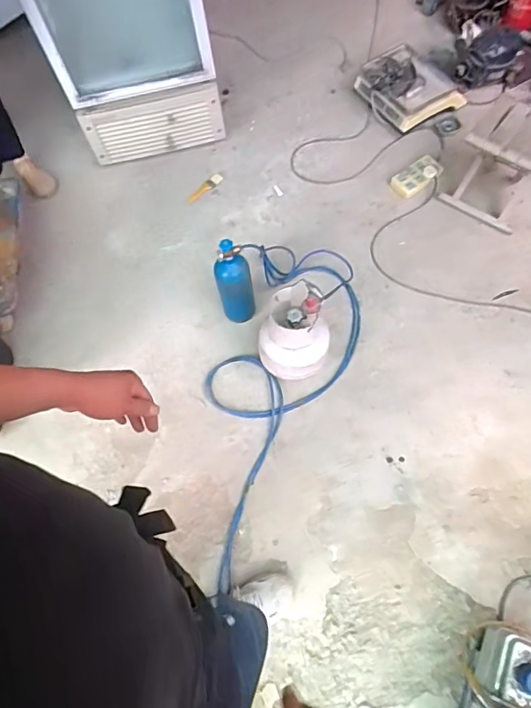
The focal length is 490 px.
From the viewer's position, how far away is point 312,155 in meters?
1.772

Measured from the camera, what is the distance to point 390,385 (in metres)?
1.417

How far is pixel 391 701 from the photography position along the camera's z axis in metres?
1.114

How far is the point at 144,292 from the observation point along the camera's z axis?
1594 mm

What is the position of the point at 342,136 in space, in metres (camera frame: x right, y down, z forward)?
(0.287, -0.812, 1.813)

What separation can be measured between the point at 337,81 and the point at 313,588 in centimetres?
178.6

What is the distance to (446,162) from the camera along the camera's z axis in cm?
170.3

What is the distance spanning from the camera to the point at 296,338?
1.297 metres

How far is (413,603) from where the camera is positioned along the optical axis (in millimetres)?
1194

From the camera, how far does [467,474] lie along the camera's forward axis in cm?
130.5

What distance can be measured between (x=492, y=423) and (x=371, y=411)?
1.071 ft

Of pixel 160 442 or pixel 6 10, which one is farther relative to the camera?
pixel 6 10

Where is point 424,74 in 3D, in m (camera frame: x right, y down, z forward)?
(0.570, -1.002, 1.744)

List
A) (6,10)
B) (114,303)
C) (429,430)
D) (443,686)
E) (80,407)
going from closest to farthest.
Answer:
(80,407)
(443,686)
(429,430)
(114,303)
(6,10)

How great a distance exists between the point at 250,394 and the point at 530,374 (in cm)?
80.1

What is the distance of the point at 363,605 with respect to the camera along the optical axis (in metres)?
1.203

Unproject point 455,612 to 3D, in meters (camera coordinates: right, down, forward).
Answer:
(0.460, 0.625, 1.176)

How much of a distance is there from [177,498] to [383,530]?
0.557 metres

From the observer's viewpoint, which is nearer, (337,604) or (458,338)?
(337,604)

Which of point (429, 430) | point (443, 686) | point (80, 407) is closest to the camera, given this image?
point (80, 407)

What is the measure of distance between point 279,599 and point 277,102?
171.2 cm

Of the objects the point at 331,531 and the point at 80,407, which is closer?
the point at 80,407

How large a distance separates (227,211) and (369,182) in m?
0.517
